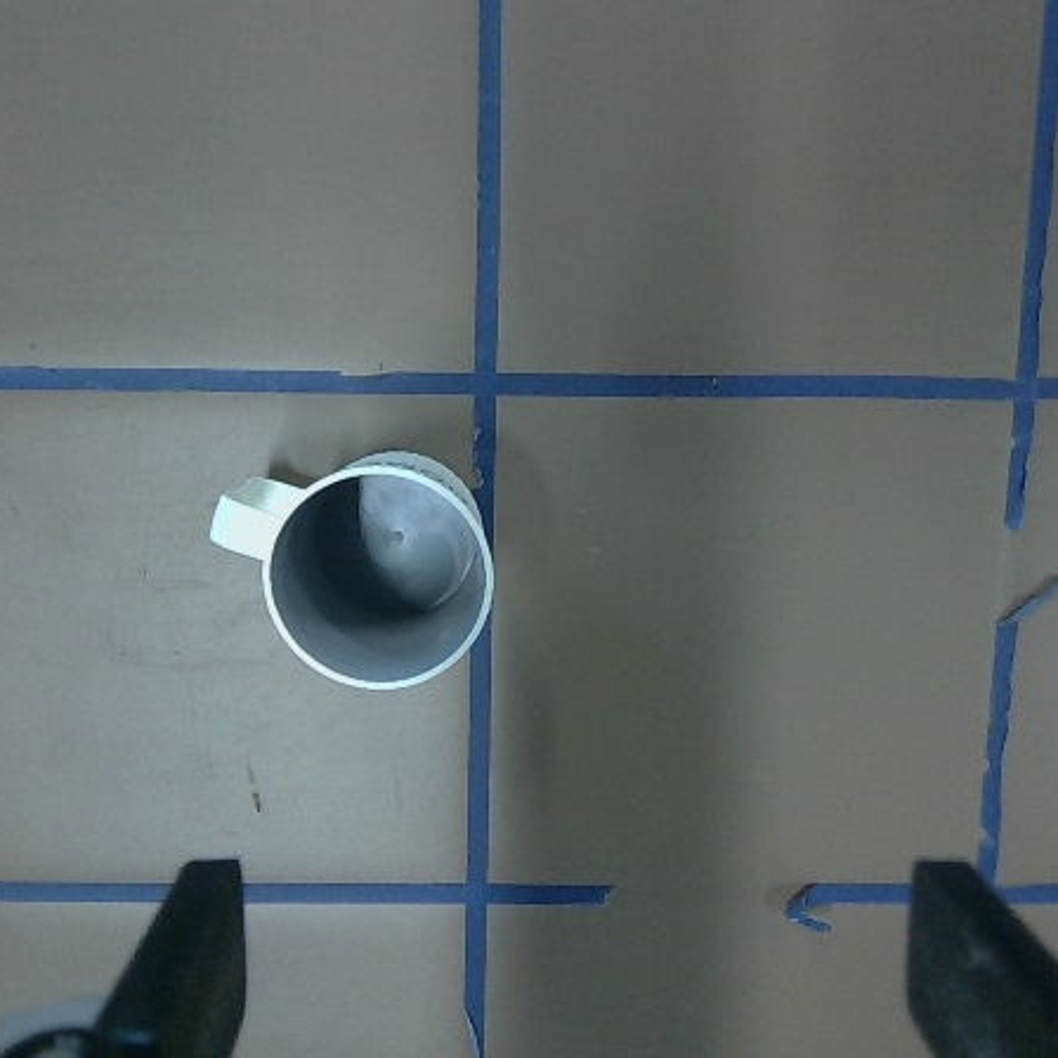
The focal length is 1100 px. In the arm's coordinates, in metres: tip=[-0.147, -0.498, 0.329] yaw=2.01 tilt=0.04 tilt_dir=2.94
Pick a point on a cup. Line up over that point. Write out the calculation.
Cup: at (374, 556)
Going straight down, the gripper lands at: (501, 562)
Error right in the picture ≈ -0.056 m
Error up in the picture ≈ 0.004 m
Picture right, in the arm's axes = (cos(yaw), sin(yaw)) = (cos(2.01), sin(2.01)) = (-0.425, 0.905)
Picture up, in the arm's axes = (-sin(yaw), cos(yaw)) = (-0.905, -0.425)
Move = error right * picture right + error up * picture up = -0.056 * (-0.425, 0.905) + 0.004 * (-0.905, -0.425) = (0.020, -0.052) m
New position = tip + move = (-0.147, -0.498) + (0.020, -0.052) = (-0.127, -0.550) m
Length of the move = sqrt(0.020^2 + (-0.052)^2) = 0.056 m
Lined up before the move (within 0.02 m)? 0.056 >= 0.02, so no
